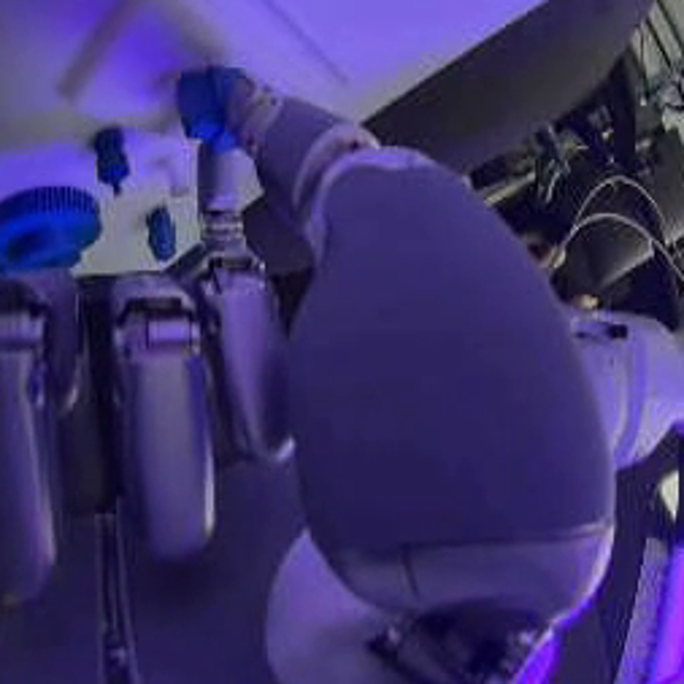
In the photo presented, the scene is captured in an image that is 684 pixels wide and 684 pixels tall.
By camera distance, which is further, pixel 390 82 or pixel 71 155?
pixel 390 82

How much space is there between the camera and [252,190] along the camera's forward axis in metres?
0.238

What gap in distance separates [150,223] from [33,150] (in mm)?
99

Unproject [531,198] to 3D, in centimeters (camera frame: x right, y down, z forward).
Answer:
(77.2, -42.5, 131.2)

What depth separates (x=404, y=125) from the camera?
25.0cm

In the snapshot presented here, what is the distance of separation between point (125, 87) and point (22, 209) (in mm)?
77

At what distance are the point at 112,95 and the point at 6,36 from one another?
1.56 inches

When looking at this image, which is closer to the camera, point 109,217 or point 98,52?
point 98,52

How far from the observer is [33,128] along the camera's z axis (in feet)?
0.299

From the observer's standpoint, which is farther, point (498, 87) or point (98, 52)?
point (498, 87)

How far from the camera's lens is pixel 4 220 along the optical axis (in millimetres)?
114

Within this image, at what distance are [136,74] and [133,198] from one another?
0.095 meters

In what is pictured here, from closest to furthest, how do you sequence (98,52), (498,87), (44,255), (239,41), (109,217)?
(98,52), (239,41), (44,255), (109,217), (498,87)

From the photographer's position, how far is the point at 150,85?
98 millimetres

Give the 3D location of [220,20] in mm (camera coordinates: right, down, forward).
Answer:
(-38, -80, 90)

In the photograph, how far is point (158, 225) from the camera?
197 millimetres

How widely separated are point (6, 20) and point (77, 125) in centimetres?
5.2

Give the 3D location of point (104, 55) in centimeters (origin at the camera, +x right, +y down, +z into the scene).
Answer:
(-7.1, -6.5, 7.7)

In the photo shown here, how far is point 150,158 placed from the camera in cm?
14.7

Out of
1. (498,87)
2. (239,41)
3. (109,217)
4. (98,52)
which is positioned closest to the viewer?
(98,52)

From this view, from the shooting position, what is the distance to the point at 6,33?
0.182 feet

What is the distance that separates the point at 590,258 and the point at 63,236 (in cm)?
150.5

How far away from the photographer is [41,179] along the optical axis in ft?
0.384
